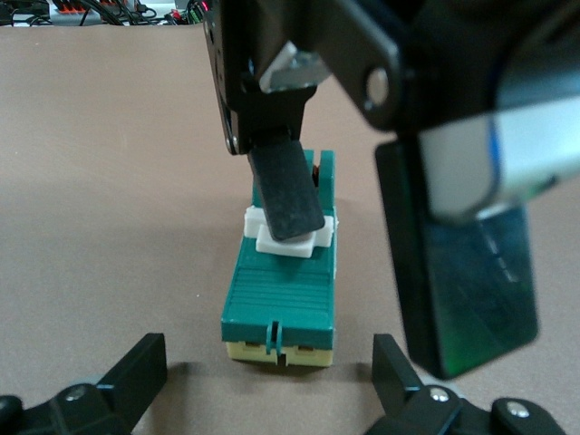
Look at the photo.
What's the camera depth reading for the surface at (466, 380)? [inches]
5.7
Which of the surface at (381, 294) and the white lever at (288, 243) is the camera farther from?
surface at (381, 294)
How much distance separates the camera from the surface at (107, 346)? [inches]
6.2
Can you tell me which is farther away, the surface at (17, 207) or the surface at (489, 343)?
surface at (17, 207)
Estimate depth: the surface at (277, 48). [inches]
3.6
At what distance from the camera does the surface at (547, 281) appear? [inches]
7.3
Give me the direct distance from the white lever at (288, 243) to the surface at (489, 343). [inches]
3.4
